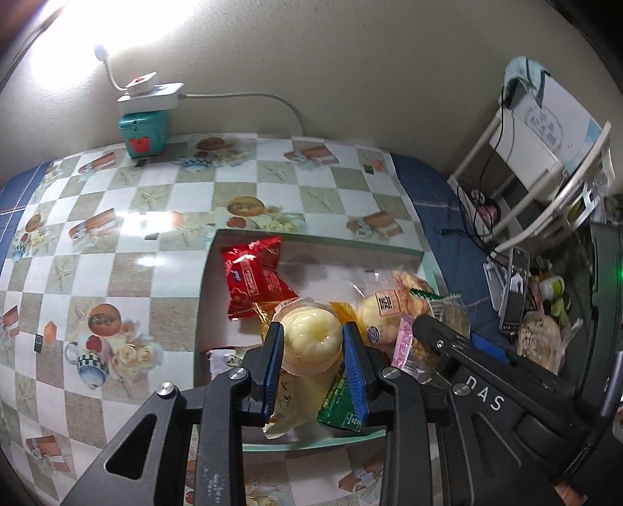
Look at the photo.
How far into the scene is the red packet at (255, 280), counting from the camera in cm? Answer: The z-distance from the camera to the red packet at (255, 280) is 23.0 centimeters.
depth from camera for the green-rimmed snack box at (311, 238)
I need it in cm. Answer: By my estimate, the green-rimmed snack box at (311, 238) is 28.8 centimeters from the camera.
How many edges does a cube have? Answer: Twelve edges
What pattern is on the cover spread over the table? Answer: It has a checked pattern of pale and grey-beige squares, decorated with starfish, cups and flowers.
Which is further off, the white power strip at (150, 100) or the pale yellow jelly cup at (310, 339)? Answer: Between the white power strip at (150, 100) and the pale yellow jelly cup at (310, 339), the more distant from the lens is the white power strip.
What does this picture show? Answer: A black robotic gripper with blue-lined fingertips is held over an open box of wrapped snacks on a table with a patterned cover, with a plain wall and some clutter behind.
